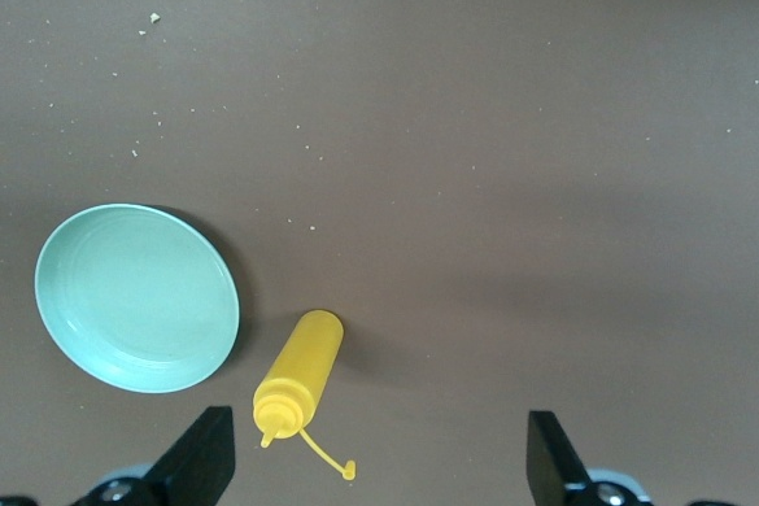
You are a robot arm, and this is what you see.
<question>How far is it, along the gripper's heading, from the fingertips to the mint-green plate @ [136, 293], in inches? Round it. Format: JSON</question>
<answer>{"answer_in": 13}</answer>
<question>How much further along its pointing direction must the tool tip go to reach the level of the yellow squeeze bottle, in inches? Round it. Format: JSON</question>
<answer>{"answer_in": 8}</answer>
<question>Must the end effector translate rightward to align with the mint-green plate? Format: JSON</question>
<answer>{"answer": false}</answer>
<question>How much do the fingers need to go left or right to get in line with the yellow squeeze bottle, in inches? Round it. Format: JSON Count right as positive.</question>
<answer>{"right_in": -3}</answer>
